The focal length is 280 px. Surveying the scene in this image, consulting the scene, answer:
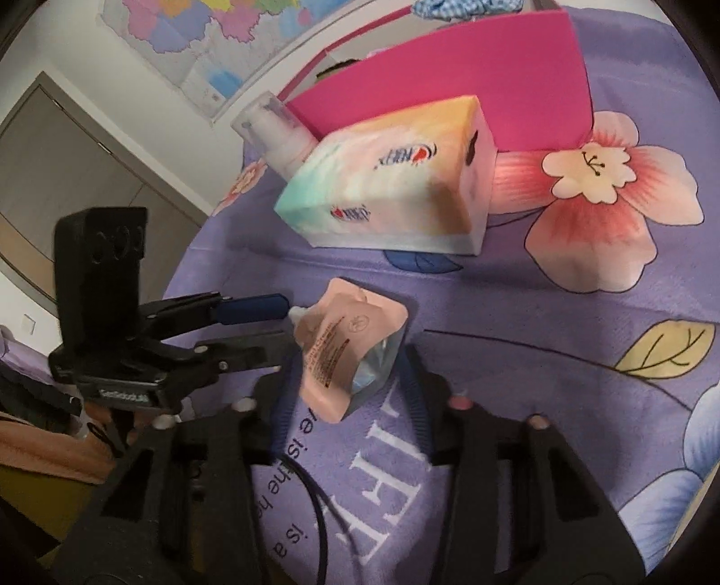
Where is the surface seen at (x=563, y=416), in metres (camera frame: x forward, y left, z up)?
(0.071, -0.079, -0.049)

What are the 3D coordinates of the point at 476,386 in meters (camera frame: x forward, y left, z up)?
(0.100, -0.052, -0.042)

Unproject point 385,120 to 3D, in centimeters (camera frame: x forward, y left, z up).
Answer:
(14.4, -2.1, 9.8)

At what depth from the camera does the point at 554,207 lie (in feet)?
0.369

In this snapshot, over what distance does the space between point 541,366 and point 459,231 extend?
6.9 centimetres

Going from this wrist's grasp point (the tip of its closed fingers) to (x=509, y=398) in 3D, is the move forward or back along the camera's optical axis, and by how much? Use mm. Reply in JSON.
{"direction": "back", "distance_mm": 40}

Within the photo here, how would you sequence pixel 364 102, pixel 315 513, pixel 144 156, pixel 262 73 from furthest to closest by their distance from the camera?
pixel 144 156
pixel 262 73
pixel 364 102
pixel 315 513

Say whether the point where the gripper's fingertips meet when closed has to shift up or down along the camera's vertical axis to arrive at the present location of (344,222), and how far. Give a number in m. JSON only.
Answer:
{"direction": "up", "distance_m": 0.071}

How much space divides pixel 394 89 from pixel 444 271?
11.6 cm

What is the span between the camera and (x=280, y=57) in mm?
375

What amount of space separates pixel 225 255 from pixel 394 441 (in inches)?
11.95

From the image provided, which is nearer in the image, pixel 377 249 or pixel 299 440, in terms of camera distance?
pixel 299 440

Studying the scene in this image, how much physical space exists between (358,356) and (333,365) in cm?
1.6

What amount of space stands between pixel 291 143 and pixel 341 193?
99 millimetres

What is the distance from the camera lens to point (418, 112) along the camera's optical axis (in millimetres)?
131

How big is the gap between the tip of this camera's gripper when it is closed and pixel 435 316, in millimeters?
45

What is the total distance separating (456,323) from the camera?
4.75 inches

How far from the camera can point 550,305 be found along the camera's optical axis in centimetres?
9.5

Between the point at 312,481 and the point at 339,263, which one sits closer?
the point at 312,481

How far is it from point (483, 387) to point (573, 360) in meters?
0.040

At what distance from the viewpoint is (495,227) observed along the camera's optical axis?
13.2 centimetres

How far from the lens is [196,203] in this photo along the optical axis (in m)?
1.285

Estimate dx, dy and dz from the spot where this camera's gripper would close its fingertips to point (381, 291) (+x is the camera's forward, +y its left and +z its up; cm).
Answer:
(2.7, -1.7, 3.3)

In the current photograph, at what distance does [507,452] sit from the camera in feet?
0.199

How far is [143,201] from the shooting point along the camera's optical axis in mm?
1078

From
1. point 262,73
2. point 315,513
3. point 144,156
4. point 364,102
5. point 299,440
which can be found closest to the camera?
point 315,513

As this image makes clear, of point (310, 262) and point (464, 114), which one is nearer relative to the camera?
point (464, 114)
